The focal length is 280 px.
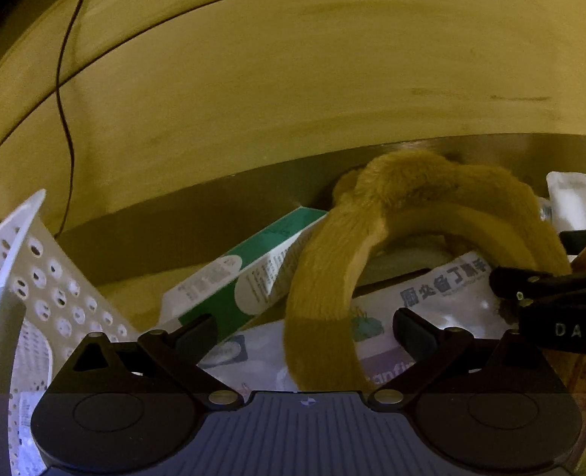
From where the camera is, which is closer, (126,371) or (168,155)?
(126,371)

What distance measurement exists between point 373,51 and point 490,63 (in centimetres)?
8.3

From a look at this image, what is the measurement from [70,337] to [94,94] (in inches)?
5.35

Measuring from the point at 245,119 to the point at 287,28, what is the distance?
58 millimetres

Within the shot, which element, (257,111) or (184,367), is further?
(257,111)

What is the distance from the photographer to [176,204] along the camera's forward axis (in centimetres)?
19.0

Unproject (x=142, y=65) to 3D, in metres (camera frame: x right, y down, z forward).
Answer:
(-0.083, -0.096, 0.117)

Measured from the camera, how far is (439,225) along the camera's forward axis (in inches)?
5.78

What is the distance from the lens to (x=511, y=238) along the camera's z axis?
129 millimetres

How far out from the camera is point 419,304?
0.142 metres

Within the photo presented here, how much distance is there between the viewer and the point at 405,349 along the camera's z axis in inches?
4.51

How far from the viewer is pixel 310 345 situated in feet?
0.360

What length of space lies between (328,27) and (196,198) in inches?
5.46

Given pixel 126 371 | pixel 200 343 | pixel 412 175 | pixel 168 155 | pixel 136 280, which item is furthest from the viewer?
pixel 136 280

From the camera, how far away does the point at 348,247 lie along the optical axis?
12.8 cm

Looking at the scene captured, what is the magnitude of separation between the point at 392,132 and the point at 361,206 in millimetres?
64

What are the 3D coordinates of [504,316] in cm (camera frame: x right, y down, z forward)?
(11.6, 4.2, 11.8)

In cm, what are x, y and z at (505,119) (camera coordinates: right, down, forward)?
(15.5, -9.0, 14.9)

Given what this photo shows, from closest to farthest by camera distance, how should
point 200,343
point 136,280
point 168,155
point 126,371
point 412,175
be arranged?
point 126,371
point 200,343
point 412,175
point 168,155
point 136,280

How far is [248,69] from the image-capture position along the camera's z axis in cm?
13.0

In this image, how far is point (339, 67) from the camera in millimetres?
132

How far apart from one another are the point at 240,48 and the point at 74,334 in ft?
0.540

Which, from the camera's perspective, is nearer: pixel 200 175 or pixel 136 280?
pixel 200 175
